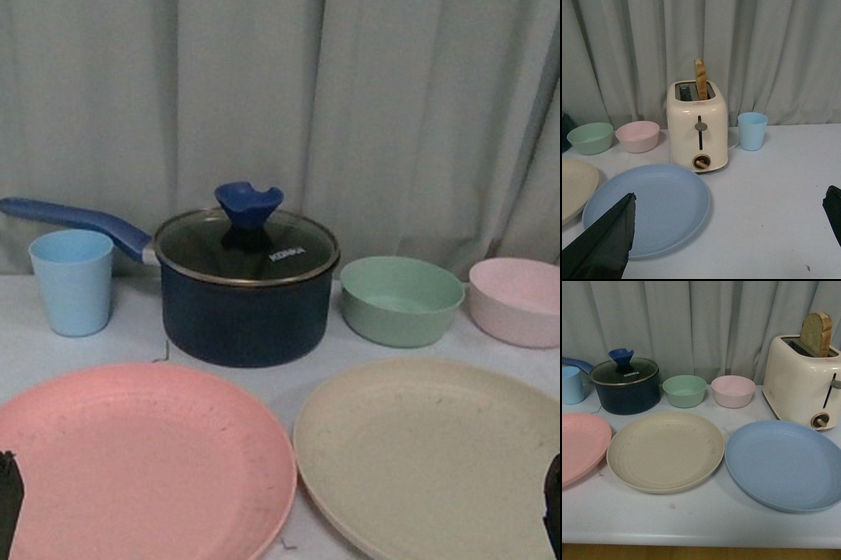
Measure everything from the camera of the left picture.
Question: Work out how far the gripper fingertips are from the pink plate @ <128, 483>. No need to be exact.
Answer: ~36 cm

